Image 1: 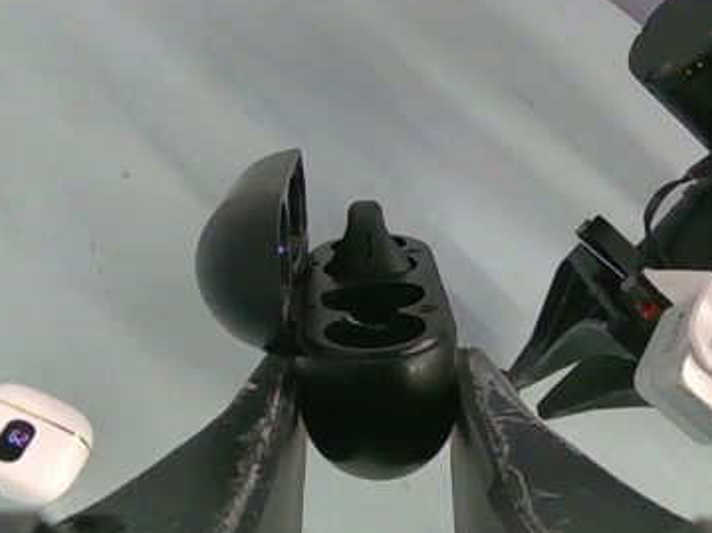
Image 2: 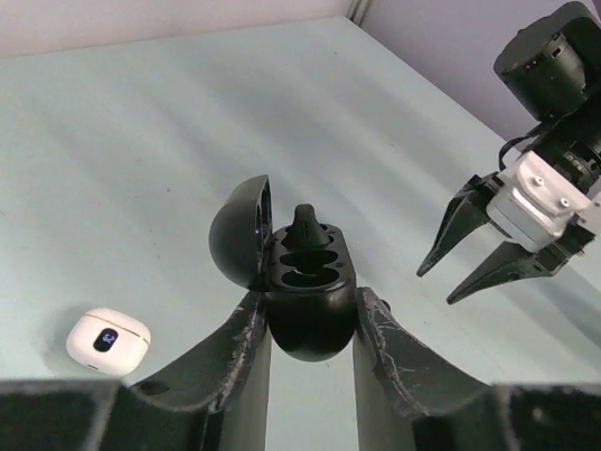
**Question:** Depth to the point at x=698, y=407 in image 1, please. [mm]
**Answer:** Roughly 293 millimeters.

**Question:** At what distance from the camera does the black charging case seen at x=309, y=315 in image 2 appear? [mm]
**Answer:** Roughly 118 millimeters.

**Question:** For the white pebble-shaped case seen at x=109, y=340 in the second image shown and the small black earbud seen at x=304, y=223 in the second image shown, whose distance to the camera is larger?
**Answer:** The white pebble-shaped case.

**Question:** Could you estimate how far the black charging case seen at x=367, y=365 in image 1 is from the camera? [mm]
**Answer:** Roughly 117 millimeters.

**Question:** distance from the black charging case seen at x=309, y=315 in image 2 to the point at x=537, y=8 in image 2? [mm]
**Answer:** Roughly 844 millimeters.

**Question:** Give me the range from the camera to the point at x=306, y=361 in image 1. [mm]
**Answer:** Roughly 120 millimeters.

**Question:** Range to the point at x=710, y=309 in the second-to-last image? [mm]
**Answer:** Roughly 299 millimeters.

